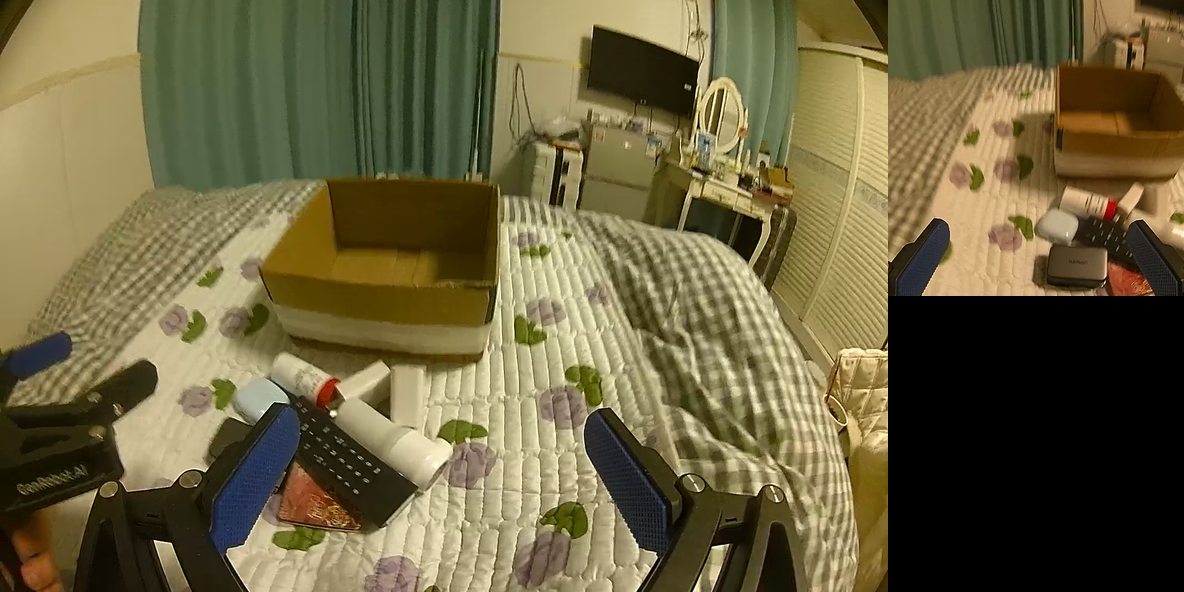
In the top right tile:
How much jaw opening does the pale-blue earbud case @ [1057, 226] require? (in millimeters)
51
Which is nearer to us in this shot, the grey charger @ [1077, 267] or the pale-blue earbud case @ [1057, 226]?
grey charger
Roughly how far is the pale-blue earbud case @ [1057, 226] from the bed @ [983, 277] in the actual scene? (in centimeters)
11.4
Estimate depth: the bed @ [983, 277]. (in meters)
0.207
